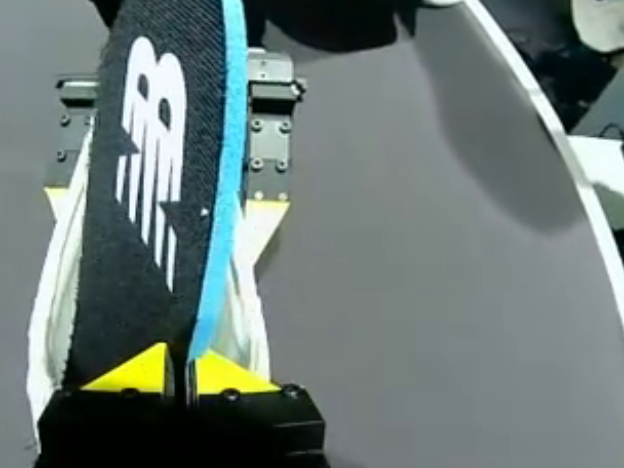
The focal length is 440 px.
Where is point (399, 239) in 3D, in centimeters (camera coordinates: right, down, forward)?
(5.7, 0.4, 28.1)

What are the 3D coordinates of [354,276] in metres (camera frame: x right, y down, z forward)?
(0.026, 0.025, 0.260)

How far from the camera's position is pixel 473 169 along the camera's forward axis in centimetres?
32.9

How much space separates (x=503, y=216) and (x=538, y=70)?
6.226ft

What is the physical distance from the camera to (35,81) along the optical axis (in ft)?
0.879

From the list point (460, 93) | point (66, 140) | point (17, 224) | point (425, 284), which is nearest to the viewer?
point (66, 140)

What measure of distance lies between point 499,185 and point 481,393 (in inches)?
6.43

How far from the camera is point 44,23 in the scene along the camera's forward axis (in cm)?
29.9

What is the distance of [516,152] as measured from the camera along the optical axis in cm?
35.5

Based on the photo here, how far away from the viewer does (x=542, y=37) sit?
6.626 feet

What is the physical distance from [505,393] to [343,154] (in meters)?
0.197

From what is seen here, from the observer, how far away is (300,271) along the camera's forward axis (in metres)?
0.252

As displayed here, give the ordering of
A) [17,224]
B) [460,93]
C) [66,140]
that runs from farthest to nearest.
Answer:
[460,93]
[17,224]
[66,140]

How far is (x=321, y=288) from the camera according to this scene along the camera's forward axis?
0.251 m

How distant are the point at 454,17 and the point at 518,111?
14.8 centimetres

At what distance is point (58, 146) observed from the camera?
0.633ft

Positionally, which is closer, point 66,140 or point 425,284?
point 66,140

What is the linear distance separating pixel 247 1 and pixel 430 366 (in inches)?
13.58

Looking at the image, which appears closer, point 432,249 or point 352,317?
point 352,317

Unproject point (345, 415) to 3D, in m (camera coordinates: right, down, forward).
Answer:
(0.022, 0.097, 0.221)

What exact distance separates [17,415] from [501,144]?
0.403 meters

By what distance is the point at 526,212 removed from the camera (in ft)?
1.066

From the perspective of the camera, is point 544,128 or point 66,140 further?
point 544,128
